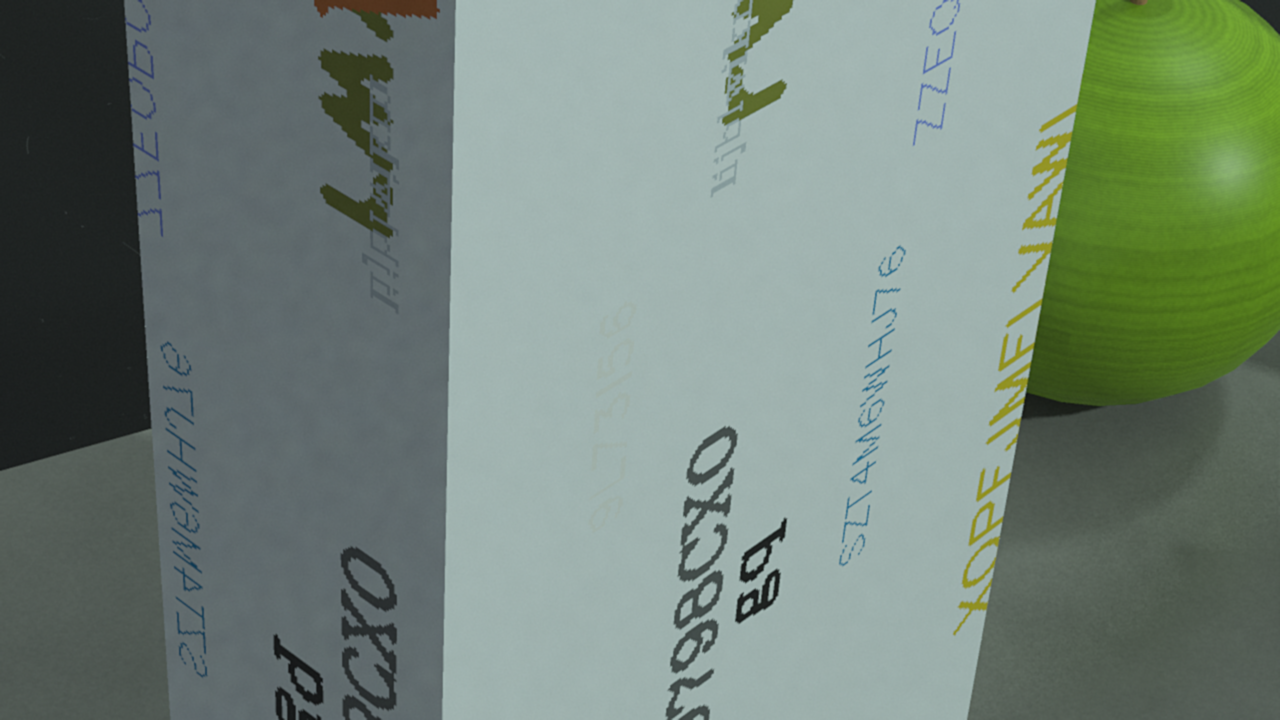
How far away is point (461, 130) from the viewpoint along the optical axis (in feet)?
0.679

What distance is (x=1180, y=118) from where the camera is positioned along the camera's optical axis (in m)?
0.371

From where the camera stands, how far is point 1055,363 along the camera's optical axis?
38.6 centimetres

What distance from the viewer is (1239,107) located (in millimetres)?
375

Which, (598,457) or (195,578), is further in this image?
(195,578)

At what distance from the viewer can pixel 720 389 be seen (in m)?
0.254

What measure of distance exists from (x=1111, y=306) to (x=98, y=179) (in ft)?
4.200

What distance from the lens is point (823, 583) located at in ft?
0.948

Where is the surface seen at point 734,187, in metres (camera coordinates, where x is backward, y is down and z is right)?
(-0.240, -0.015, 0.008)

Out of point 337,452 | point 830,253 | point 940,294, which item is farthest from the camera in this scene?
point 940,294

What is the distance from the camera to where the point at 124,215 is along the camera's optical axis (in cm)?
156.6

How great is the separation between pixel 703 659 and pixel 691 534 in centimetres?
1.9

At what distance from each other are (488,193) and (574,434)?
33mm

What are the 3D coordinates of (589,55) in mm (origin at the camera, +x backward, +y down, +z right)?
(-215, -24, -4)

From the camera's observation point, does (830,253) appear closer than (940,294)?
Yes

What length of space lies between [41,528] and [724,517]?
5.58 inches

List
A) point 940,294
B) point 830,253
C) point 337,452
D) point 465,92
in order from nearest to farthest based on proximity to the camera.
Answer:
point 465,92, point 337,452, point 830,253, point 940,294

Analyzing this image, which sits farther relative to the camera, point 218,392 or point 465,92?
point 218,392

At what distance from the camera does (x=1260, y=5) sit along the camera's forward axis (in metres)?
1.842

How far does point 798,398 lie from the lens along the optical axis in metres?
0.266

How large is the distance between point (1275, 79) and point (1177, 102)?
0.70 inches

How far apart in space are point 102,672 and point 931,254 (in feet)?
0.448

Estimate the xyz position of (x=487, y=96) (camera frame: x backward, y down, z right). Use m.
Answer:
(-0.207, -0.020, -0.012)
